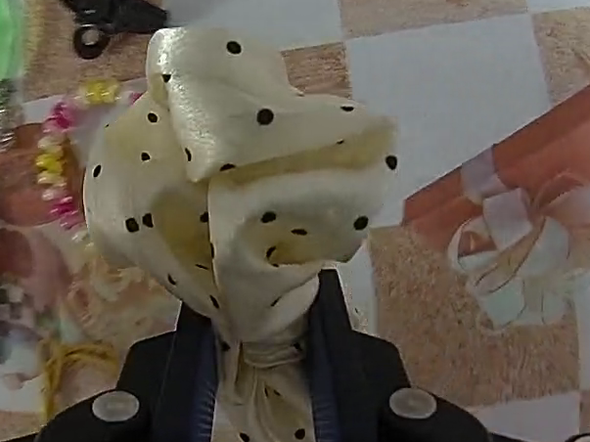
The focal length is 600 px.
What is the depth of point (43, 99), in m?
0.237
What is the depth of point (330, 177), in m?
0.087
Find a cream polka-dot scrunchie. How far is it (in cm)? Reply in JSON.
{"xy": [233, 185], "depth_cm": 9.3}
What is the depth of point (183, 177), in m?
0.095
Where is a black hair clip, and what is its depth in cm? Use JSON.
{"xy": [103, 9], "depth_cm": 21.1}
